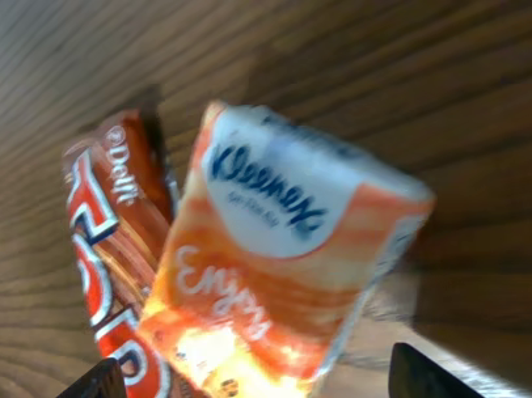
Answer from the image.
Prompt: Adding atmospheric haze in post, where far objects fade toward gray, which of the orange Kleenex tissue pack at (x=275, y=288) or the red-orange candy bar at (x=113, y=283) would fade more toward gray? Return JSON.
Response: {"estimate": "the red-orange candy bar"}

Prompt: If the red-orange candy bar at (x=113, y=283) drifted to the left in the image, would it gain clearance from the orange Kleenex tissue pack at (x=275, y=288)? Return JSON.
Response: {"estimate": "yes"}

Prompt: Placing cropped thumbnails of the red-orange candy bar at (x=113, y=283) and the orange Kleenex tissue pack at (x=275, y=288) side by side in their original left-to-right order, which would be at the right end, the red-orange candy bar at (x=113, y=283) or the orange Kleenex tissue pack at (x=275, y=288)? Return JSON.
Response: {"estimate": "the orange Kleenex tissue pack"}

